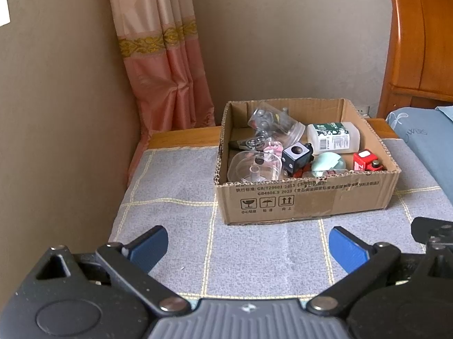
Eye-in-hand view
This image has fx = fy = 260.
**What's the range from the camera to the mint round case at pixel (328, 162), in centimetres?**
~38.7cm

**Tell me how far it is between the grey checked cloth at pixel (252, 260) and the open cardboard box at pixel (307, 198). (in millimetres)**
~106mm

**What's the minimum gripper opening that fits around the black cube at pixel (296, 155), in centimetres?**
~3.7cm

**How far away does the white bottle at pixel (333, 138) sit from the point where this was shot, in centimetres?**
~40.6cm

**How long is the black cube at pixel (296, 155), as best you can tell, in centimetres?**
~5.4cm

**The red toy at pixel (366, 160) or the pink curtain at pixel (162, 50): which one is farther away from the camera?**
The pink curtain

